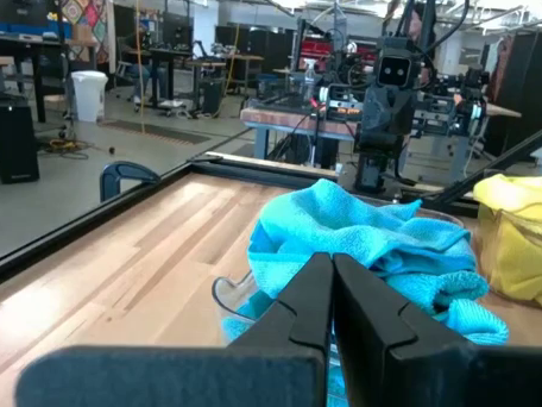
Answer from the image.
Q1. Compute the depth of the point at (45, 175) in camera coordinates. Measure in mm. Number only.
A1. 3236

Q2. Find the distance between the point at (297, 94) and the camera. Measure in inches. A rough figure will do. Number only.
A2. 85

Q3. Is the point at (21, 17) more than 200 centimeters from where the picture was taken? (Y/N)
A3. Y

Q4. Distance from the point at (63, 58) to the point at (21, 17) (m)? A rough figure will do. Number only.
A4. 0.46

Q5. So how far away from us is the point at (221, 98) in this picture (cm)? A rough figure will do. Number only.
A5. 504

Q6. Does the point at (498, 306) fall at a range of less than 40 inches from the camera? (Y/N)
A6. Y

